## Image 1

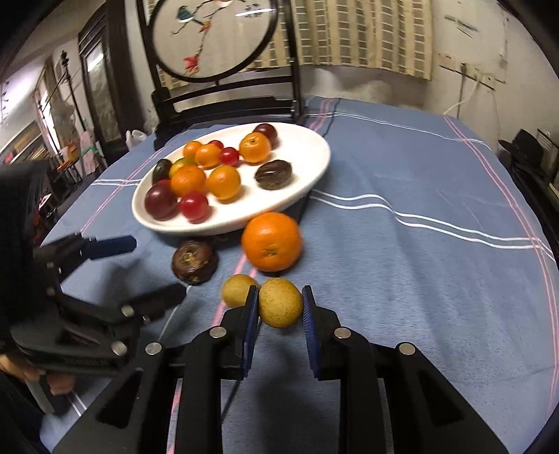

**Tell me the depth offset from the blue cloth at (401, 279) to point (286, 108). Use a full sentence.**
In this image, point (286, 108) is behind the blue cloth at (401, 279) by roughly 0.223 meters.

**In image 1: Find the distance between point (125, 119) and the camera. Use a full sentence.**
Point (125, 119) sits 1.040 meters from the camera.

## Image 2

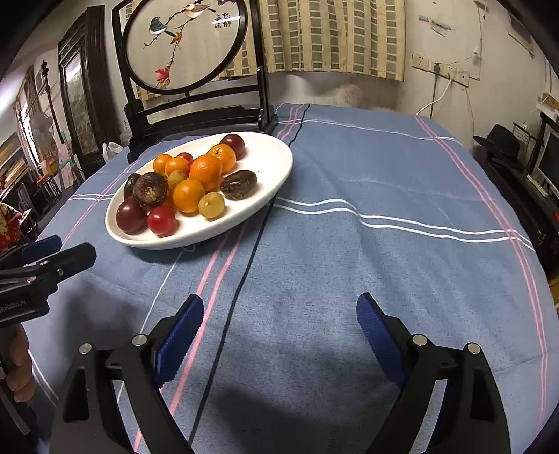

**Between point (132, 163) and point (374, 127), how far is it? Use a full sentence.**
Measured in 3D, the distance from point (374, 127) to point (132, 163) is 0.554 meters.

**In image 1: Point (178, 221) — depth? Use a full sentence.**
The camera's distance to point (178, 221) comes out to 0.218 meters.

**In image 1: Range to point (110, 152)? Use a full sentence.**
Point (110, 152) appears at a camera distance of 1.277 meters.

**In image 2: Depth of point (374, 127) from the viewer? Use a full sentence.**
As far as I can tell, point (374, 127) is 0.403 meters from the camera.

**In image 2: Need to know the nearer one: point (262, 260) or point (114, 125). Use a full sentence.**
In the depth comparison of point (262, 260) and point (114, 125), the closer one is point (262, 260).

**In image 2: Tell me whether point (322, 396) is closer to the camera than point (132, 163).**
Yes.

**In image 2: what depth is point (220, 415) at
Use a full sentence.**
From the lens, point (220, 415) is about 0.099 meters away.

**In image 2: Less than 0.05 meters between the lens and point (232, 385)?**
No.

